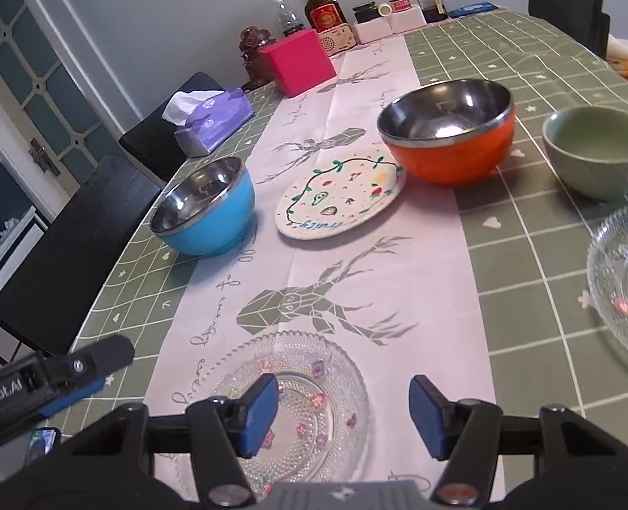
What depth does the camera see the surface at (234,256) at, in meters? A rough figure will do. The surface at (234,256) has a depth from the camera of 0.43 meters.
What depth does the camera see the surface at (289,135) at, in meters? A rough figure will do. The surface at (289,135) has a depth from the camera of 0.62 meters.
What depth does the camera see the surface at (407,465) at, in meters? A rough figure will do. The surface at (407,465) has a depth from the camera of 0.19 meters.
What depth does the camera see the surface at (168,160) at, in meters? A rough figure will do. The surface at (168,160) has a depth from the camera of 0.83 meters.
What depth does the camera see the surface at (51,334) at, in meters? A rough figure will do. The surface at (51,334) has a depth from the camera of 0.46 meters.
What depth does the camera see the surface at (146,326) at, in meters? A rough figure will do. The surface at (146,326) has a depth from the camera of 0.41 meters.
